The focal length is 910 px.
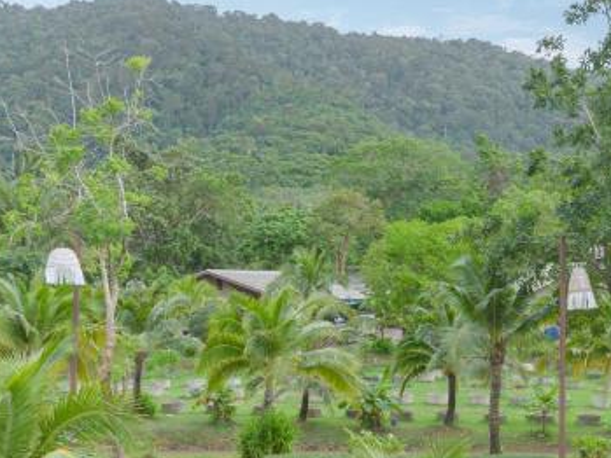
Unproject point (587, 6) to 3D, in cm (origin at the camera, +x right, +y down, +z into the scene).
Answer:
(451, -355, 1486)

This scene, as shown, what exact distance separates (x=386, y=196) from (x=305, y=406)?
39.8 metres

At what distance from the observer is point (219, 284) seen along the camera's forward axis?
1579 inches

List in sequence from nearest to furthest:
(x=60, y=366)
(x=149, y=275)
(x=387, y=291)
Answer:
(x=60, y=366), (x=387, y=291), (x=149, y=275)

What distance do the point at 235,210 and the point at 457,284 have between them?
30.6 metres

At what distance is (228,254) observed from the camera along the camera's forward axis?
47280 millimetres

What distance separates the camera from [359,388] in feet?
55.7

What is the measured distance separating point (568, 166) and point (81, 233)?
7.75m

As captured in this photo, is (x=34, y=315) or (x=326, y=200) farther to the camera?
(x=326, y=200)

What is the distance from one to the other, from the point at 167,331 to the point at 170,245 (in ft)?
76.2

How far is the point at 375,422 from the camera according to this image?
1918 centimetres

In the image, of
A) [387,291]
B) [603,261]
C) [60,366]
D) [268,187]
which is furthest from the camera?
[268,187]

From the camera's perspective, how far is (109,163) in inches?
537

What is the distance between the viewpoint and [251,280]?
3837 centimetres

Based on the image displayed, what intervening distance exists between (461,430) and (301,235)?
1055 inches

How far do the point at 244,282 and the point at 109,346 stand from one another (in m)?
23.8

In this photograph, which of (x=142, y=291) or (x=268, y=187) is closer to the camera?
(x=142, y=291)

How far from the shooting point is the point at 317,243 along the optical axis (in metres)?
44.6

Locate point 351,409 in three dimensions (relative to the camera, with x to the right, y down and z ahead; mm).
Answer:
(1018, 4052, 20208)

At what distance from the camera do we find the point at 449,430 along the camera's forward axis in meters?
19.9

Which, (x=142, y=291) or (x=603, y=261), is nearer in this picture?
(x=603, y=261)

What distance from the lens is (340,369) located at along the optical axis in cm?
1629

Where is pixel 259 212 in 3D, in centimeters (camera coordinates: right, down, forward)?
(-257, -92, 5188)
